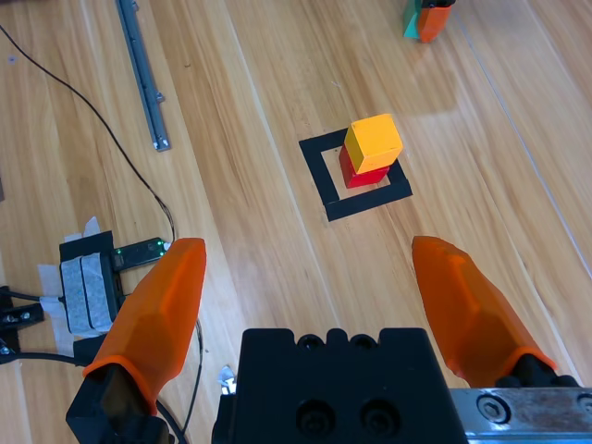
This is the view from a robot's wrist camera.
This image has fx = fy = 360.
Input: How wide do my fingers need to spread to hold the yellow cube at x=373, y=139?
Output: 5.0 cm
Input: Tell me the distance from the camera to the red cube at x=368, y=178.
Output: 39.1 cm
Input: From this vantage point, how far off is the yellow cube at x=373, y=139?
Output: 34.0 cm
